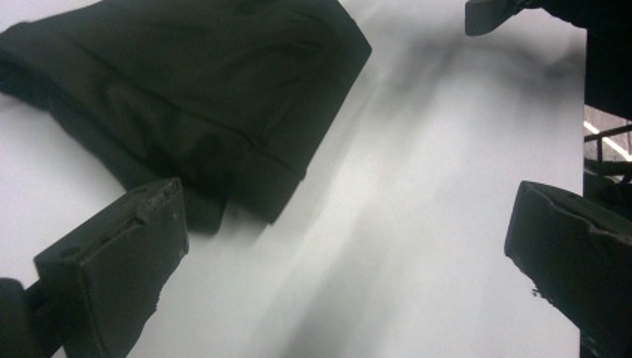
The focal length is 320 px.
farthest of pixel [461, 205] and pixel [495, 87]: Pixel [495, 87].
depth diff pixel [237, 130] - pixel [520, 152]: -7.9 cm.
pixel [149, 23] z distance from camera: 20.8 cm.
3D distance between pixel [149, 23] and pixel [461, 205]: 23.0 cm.
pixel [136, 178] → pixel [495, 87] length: 28.0 cm.
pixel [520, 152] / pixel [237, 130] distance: 20.5 cm.
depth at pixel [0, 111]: 17.8 cm.
